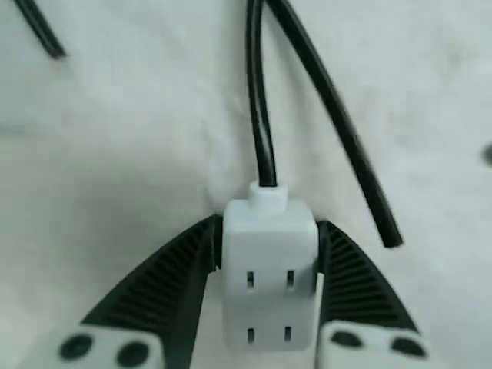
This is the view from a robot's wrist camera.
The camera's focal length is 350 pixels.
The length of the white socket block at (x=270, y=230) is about 63 millimetres.
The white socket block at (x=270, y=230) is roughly 33 millimetres across.
